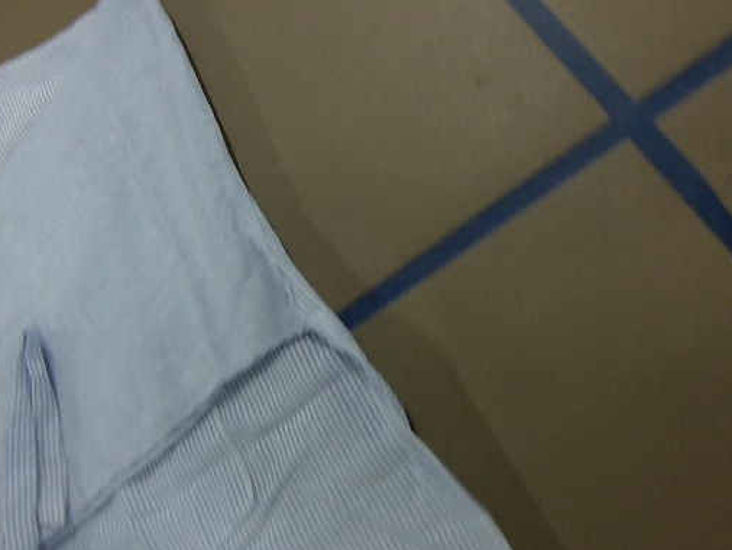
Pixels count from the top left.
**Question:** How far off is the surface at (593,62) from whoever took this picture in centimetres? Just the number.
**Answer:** 25.8

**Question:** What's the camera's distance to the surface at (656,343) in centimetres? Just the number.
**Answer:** 23.2

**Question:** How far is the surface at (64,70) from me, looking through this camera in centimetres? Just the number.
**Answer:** 36.9

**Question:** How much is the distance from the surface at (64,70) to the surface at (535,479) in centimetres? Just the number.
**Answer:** 32.4

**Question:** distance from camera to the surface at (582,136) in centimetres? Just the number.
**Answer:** 25.4

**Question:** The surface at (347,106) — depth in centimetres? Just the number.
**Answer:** 29.6

